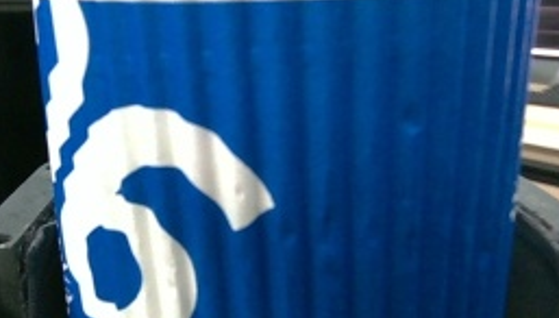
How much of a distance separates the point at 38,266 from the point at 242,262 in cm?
3.5

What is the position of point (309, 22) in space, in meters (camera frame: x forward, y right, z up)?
(0.046, 0.003, 0.013)

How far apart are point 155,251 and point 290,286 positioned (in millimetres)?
16

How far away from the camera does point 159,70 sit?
0.048 metres

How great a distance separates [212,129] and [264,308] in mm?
22

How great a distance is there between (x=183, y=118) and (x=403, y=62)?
23 mm

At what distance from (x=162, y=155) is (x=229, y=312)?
0.020 meters

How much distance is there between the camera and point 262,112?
4.9cm

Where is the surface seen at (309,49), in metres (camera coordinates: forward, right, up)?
(0.047, 0.003, 0.011)

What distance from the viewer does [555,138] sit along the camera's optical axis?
4.094 ft

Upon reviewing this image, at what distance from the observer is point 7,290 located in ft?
0.205

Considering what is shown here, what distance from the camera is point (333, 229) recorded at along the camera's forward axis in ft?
0.173

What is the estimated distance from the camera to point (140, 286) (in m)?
0.056

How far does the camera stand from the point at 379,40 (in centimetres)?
4.8

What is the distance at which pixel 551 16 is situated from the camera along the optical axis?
161.3 cm

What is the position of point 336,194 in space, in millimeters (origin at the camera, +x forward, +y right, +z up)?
(52, 6, -4)

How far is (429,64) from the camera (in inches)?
1.98
